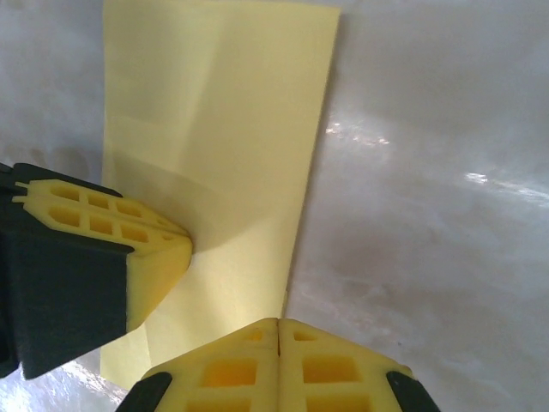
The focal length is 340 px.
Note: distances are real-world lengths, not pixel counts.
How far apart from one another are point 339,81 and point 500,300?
0.09m

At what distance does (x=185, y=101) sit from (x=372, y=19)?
7.4cm

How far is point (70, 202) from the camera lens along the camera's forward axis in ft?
0.39

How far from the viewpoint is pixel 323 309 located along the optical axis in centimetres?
13.5

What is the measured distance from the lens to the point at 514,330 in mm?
112

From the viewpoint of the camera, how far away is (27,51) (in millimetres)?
158

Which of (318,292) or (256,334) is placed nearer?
(256,334)

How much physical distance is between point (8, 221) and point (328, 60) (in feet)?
0.35

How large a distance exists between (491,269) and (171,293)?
133mm

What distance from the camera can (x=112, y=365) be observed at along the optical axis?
0.19 meters

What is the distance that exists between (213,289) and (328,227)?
6.2 centimetres

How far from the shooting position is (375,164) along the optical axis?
115 mm

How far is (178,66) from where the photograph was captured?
0.432 ft

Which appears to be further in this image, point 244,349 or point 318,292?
point 318,292

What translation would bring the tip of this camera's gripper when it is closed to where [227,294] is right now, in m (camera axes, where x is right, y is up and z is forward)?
(-0.022, -0.003, 0.057)

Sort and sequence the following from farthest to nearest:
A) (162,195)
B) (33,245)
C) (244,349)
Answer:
(162,195), (33,245), (244,349)

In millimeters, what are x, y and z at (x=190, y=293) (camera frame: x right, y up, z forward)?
(-40, -39, 158)

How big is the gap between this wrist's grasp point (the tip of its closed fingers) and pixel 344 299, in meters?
0.05

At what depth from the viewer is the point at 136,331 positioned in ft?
0.58

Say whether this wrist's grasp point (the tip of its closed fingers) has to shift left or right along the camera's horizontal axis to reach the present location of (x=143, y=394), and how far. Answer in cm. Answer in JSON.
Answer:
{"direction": "left", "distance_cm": 2.3}

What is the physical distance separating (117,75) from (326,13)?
91mm

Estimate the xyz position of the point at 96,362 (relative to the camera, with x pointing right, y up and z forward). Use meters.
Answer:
(-0.106, -0.091, 0.198)

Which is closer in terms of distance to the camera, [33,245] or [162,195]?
[33,245]

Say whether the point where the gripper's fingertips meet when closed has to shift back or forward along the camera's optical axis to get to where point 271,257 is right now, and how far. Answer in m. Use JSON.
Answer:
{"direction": "forward", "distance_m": 0.045}

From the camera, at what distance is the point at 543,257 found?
0.339ft

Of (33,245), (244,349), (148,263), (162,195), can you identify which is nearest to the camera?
(244,349)

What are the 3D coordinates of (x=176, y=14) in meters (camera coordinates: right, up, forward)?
(-0.037, 0.074, 0.127)
